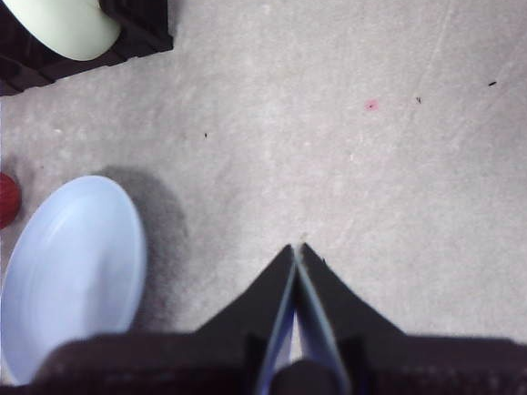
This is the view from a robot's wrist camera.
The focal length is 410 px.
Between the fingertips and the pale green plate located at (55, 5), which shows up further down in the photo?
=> the fingertips
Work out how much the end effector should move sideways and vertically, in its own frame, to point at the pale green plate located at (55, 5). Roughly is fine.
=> 18 cm left and 8 cm up
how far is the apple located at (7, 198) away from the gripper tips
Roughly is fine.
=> 44 cm
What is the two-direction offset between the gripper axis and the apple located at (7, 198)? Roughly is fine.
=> 31 cm left and 11 cm down
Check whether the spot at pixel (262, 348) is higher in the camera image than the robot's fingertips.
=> no
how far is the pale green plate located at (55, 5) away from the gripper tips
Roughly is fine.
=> 29 cm
